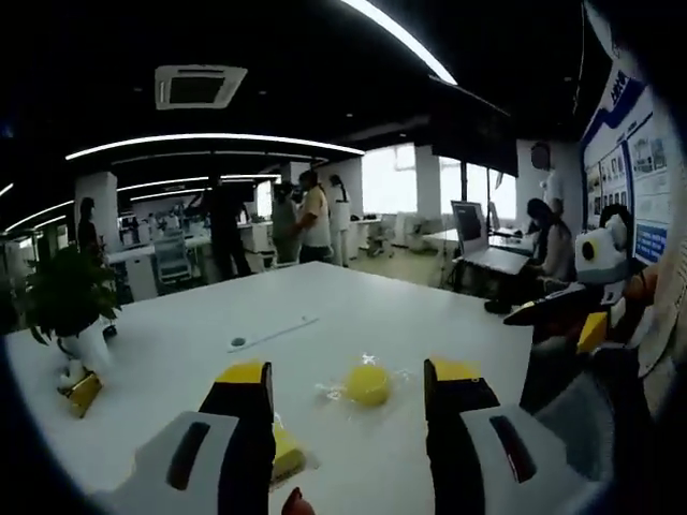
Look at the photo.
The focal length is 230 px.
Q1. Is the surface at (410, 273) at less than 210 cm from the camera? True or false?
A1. false

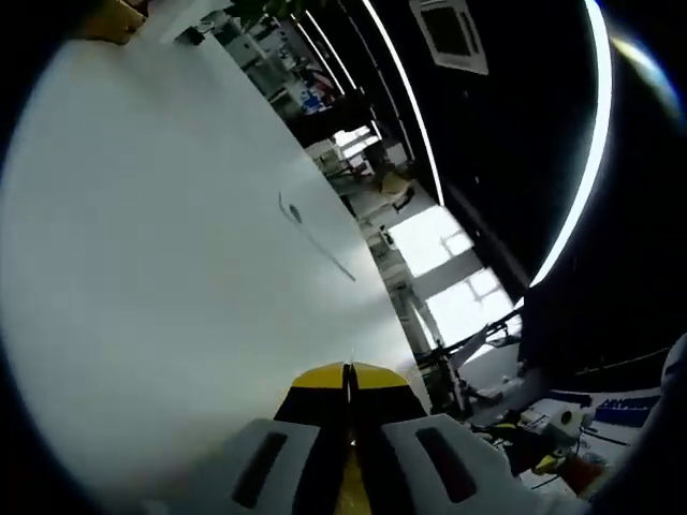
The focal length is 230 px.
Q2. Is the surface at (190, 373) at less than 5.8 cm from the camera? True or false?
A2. false

